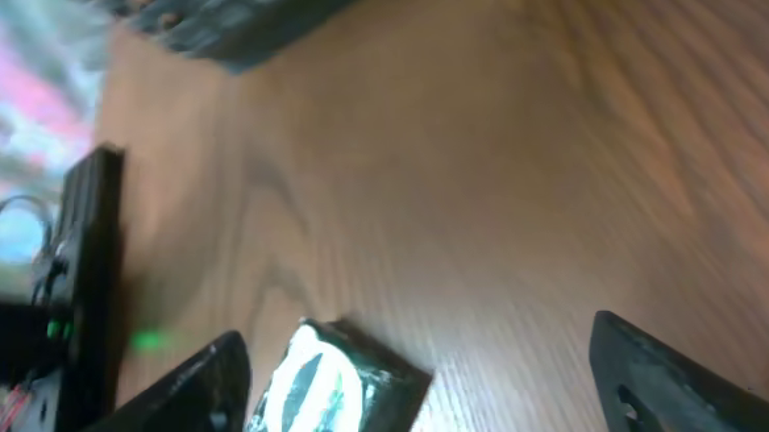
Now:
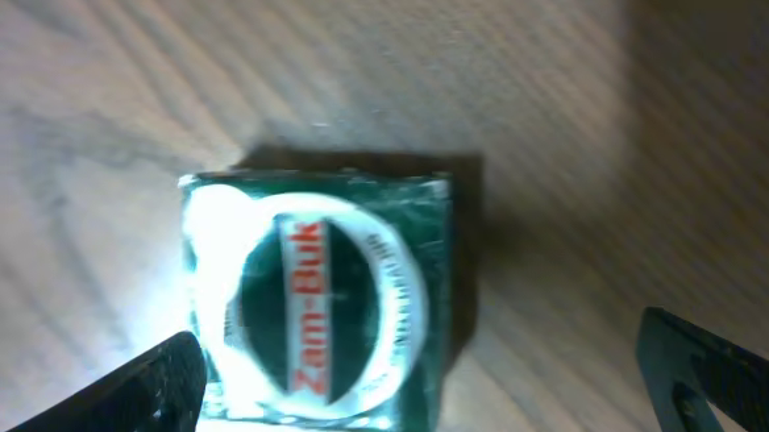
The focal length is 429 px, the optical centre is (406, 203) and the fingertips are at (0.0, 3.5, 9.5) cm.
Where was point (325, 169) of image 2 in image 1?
[360, 343]
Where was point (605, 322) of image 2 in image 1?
out of view
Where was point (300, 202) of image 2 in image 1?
[332, 352]
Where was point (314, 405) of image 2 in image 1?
out of view
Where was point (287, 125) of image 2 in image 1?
[360, 315]
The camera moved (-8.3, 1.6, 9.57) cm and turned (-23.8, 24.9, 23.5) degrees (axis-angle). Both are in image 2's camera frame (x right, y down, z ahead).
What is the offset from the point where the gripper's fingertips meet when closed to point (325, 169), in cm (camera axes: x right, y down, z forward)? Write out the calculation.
Match in image 1: (360, 343)
Lens distortion: small
Without the rotation = (360, 343) rotated by (23.8, -24.9, -23.5) degrees = (191, 216)
Parallax in x = 191 - 325 = -134 px
Pixels from centre = 191 - 406 = -215 px
Depth = (focal length * move right - pixels from centre * move ahead) / parallax = (429 * (-8.3) - (-215) * 9.57) / (-134) = (-3560.7 - (-2057.55)) / (-134) = -1503.15 / (-134) = 11.2 cm
Right of the camera = (x - centre x) * depth / focal length = (325 - 406) * 11.2 / 429 = -2.1 cm
Down from the camera = (y - centre y) * depth / focal length = (169 - 203) * 11.2 / 429 = -0.9 cm
From the fingertips = (right, down, depth) - fingertips = (-2.1, -0.9, 11.2) - (0.0, 3.5, 9.5) = (-2.1, -4.4, 1.7) cm
Between the fingers? no
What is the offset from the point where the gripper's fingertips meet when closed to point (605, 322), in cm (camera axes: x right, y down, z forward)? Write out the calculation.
Match in image 1: out of view, so can't triangulate
Depth by eye: about 11.7 cm
Right of the camera = (x - centre x) * depth / focal length = (605 - 406) * 11.7 / 429 = 5.4 cm
Down from the camera = (y - centre y) * depth / focal length = (322 - 203) * 11.7 / 429 = 3.2 cm
From the fingertips = (right, down, depth) - fingertips = (5.4, 3.2, 11.7) - (0.0, 3.5, 9.5) = (5.4, -0.3, 2.2) cm
Between the fingers? no
